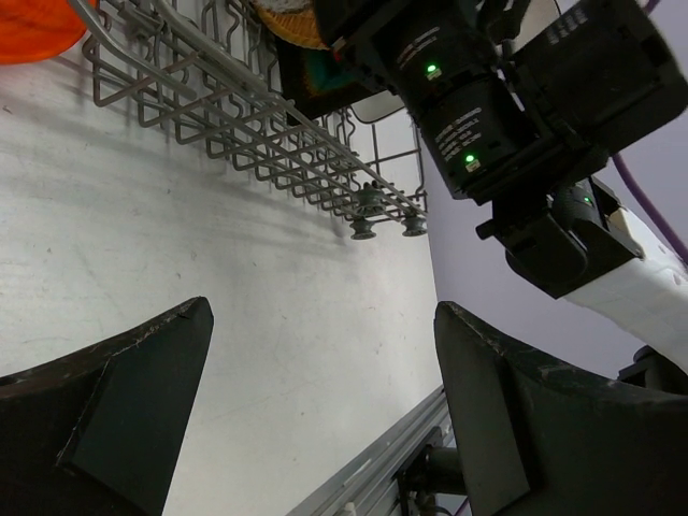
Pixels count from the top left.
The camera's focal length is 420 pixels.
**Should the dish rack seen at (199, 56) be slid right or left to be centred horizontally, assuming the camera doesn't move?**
right

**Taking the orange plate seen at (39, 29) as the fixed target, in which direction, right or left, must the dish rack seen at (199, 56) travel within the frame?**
left

